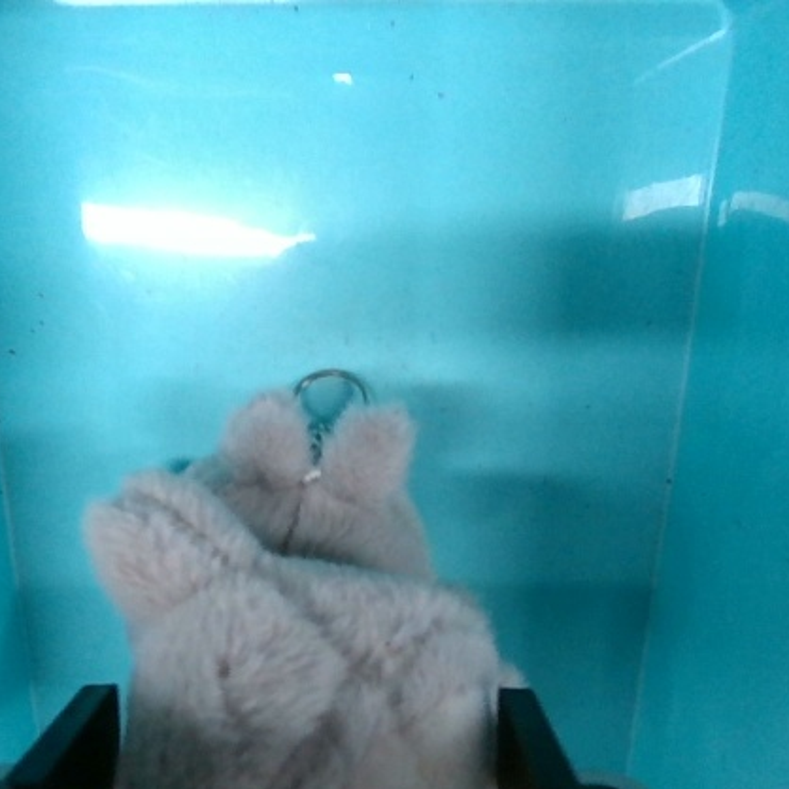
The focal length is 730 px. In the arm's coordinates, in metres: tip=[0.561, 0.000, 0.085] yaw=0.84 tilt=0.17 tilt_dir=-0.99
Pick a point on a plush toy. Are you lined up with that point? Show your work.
Plush toy: at (306, 759)
Where the gripper would land: (307, 737)
Offset right in the picture ≈ 0.003 m
Offset up in the picture ≈ 0.015 m (measured parallel to the ground, though from here the point appears below the landing spot)
Picture right, in the arm's axes = (cos(yaw), sin(yaw)) = (cos(0.84), sin(0.84)) = (0.667, 0.745)
Picture up, in the arm's axes = (-sin(yaw), cos(yaw)) = (-0.745, 0.667)
Move = offset right × picture right + offset up × picture up = 0.003 × (0.667, 0.745) + 0.015 × (-0.745, 0.667) = (-0.009, 0.012) m
New position = tip + move = (0.561, 0.000) + (-0.009, 0.012) = (0.552, 0.012) m
Distance to move = √((-0.009)² + 0.012²) = 0.015 m
Lined up (within 0.02 m)? 0.015 < 0.02, so yes
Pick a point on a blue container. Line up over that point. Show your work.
Blue container: at (631, 236)
Where the gripper would land: (307, 737)
Offset right in the picture ≈ 0.090 m
Offset up in the picture ≈ 0.110 m
Picture right, in the arm's axes = (cos(yaw), sin(yaw)) = (cos(0.84), sin(0.84)) = (0.667, 0.745)
Picture up, in the arm's axes = (-sin(yaw), cos(yaw)) = (-0.745, 0.667)
Move = offset right × picture right + offset up × picture up = 0.090 × (0.667, 0.745) + 0.110 × (-0.745, 0.667) = (-0.022, 0.140) m
New position = tip + move = (0.561, 0.000) + (-0.022, 0.140) = (0.539, 0.140) m
Distance to move = √((-0.022)² + 0.140²) = 0.142 m
Lined up before the move (within 0.02 m)? 0.142 ≥ 0.02, so no
